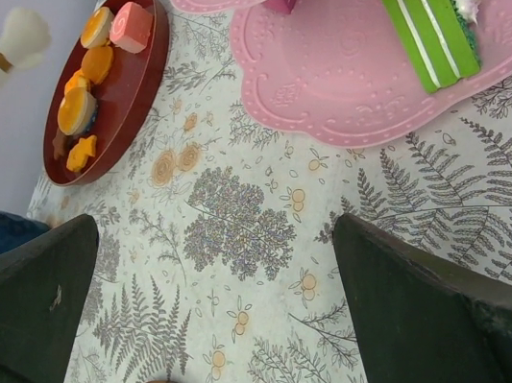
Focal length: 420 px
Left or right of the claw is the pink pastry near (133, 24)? left
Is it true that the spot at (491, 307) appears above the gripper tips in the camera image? no
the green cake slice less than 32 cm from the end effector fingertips yes
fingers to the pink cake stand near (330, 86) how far ~18.5 cm
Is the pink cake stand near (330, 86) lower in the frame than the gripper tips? no
